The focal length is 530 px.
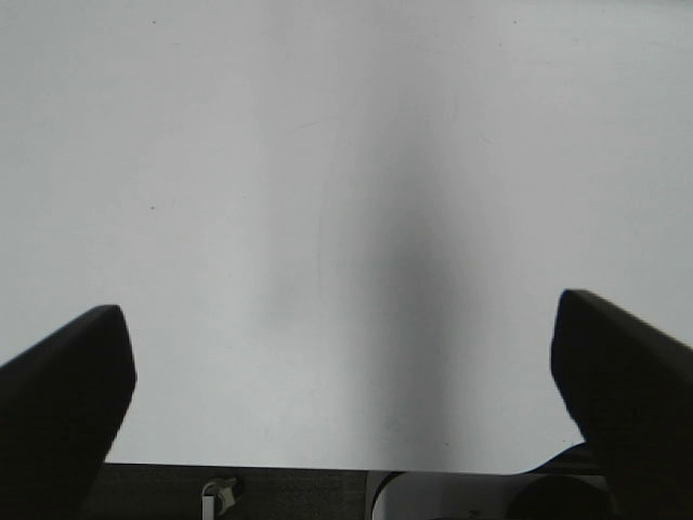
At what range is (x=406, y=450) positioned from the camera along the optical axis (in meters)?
0.363

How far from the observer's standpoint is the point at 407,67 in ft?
1.269

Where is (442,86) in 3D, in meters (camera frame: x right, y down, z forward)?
(0.070, -0.108, 0.386)

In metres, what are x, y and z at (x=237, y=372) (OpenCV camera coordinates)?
(-0.073, 0.092, 0.364)

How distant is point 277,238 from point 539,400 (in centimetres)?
21.2

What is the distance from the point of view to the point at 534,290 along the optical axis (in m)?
0.376

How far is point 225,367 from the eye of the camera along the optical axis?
1.195 ft

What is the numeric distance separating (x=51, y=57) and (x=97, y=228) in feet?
0.411

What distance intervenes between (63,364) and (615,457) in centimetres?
10.2

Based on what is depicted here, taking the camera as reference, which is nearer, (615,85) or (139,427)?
(139,427)

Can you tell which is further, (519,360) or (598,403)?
(519,360)

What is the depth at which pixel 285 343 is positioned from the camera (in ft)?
1.204

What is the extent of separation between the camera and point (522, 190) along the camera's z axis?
382 mm

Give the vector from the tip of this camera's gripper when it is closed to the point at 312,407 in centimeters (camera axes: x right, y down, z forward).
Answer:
(-2.2, 8.5, 24.3)

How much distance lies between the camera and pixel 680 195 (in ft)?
1.262

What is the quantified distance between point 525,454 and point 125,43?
39.8 centimetres

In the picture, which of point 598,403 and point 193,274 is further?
point 193,274

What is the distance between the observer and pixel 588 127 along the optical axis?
0.387 meters

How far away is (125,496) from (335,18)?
41.20 inches

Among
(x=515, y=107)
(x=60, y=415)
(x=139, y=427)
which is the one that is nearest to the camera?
(x=60, y=415)

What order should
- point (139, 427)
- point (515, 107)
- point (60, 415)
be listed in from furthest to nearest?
1. point (515, 107)
2. point (139, 427)
3. point (60, 415)

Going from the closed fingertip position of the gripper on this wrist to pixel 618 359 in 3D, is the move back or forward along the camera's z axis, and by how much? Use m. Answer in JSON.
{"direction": "back", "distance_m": 0.022}

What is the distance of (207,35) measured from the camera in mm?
384

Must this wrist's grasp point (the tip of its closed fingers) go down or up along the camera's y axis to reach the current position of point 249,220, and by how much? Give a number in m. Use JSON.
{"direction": "up", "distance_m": 0.043}

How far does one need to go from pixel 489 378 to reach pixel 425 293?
0.073 m

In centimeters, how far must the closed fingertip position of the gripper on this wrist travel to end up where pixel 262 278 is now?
25.6

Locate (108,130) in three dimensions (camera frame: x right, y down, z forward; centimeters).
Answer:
(-16.4, -7.4, 37.6)
